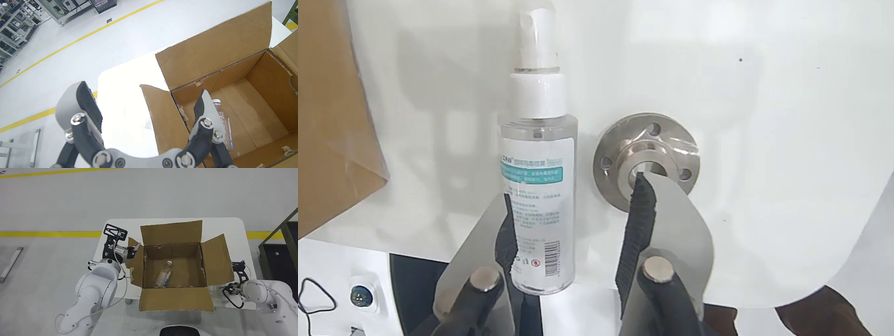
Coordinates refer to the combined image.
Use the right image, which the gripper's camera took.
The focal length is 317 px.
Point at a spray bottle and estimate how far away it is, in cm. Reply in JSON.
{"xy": [537, 175], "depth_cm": 14.5}
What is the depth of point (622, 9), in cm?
14.4
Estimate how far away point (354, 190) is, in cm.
17.5
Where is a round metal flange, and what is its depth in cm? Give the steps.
Position in the image: (647, 161)
Endpoints: (592, 174), (696, 142)
Size in the image = sqrt((696 - 592)^2 + (174 - 142)^2) = 109 px
Physical size: about 5.6 cm
Distance from the camera = focal length * physical size / size in the image = 317 * 5.6 / 109 = 16.3 cm
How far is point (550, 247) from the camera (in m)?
0.16
